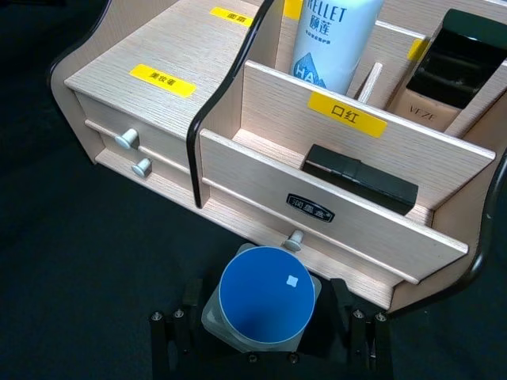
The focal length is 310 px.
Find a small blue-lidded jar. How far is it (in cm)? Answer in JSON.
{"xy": [264, 294], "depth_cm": 17.2}
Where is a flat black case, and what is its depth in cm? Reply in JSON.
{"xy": [361, 178], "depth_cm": 20.9}
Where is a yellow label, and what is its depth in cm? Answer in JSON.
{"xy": [348, 113], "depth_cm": 19.4}
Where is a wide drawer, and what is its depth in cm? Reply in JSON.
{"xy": [337, 251], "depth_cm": 22.1}
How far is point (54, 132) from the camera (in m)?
0.294
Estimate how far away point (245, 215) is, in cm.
25.1
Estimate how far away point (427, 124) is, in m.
0.206
